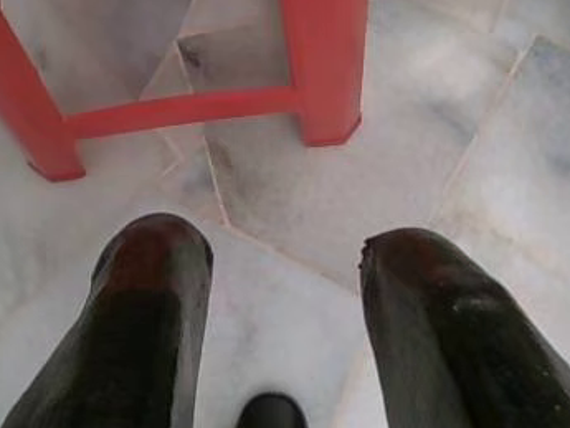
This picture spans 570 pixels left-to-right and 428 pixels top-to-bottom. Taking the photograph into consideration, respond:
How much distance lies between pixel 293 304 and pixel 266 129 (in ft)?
0.595

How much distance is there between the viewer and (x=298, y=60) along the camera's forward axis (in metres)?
0.485

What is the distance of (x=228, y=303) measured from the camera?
2.137 ft

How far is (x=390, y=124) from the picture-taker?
686 millimetres

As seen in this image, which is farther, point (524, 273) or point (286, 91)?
point (524, 273)

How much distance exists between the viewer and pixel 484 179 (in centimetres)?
68.0

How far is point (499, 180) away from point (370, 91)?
16.0 cm

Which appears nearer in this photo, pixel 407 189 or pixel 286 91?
pixel 286 91

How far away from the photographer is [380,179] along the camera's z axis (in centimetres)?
67.6

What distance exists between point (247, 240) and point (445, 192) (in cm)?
20.7

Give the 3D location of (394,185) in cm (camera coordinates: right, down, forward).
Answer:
(10.8, -2.9, 67.5)

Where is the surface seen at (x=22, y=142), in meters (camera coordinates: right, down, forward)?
(-0.227, -0.061, 0.552)

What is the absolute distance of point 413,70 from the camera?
27.44 inches

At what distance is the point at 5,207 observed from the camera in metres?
0.662

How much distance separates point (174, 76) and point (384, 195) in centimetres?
25.2

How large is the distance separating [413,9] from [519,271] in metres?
0.296

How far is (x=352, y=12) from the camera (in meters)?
0.432

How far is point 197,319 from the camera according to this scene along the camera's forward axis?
3.34 inches

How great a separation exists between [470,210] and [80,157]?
40.3 cm

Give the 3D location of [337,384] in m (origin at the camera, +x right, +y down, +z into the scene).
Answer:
(0.049, 0.165, 0.640)
